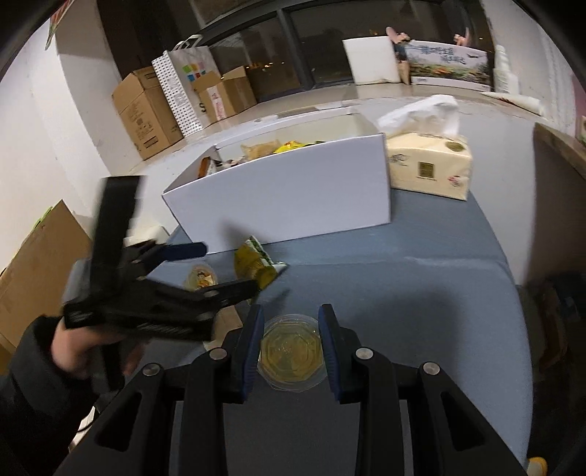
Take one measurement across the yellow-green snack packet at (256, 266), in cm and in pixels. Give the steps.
Actual size ≈ 6.0 cm
Edge pixels: (236, 249), (273, 281)
Size in pixels = sqrt((273 - 236)^2 + (281 - 249)^2) = 49 px
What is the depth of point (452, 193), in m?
0.26
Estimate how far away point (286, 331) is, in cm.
12.2
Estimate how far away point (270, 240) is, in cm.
30.7
